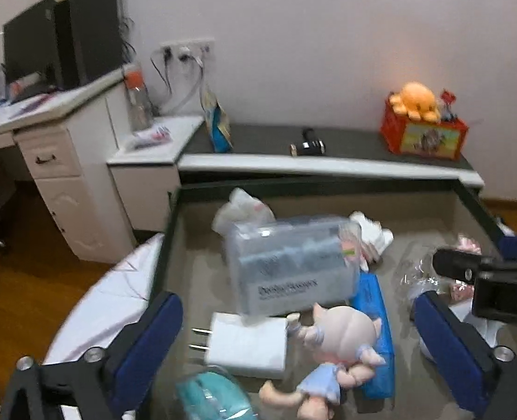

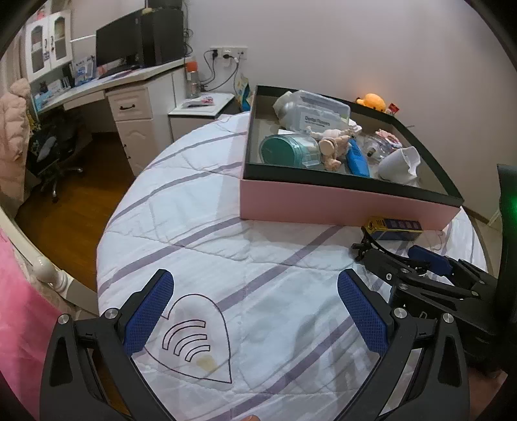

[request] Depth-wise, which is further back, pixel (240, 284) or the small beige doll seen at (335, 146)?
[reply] the small beige doll seen at (335, 146)
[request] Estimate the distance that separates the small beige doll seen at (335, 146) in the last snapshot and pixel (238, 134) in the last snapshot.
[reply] approximately 140 mm
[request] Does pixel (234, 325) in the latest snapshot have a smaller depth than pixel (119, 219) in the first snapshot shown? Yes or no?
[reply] yes
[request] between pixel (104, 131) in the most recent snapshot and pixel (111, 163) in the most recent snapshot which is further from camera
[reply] pixel (104, 131) in the most recent snapshot
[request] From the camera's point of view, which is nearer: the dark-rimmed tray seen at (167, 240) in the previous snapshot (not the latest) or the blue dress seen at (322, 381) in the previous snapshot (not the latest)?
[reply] the blue dress
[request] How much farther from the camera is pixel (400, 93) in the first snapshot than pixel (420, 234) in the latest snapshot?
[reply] 877 mm
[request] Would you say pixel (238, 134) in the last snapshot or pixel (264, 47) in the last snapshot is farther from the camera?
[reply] pixel (264, 47) in the last snapshot
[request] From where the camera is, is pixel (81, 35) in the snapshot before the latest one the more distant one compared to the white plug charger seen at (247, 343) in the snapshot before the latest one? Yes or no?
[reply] yes
